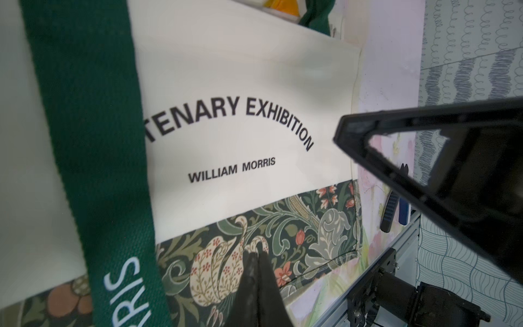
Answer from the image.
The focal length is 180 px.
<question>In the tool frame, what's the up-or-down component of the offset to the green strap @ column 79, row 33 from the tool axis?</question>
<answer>up 98 mm</answer>
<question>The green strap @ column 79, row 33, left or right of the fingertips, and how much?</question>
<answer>left 80 mm</answer>
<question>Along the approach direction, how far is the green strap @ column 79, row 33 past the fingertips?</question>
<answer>35 mm</answer>
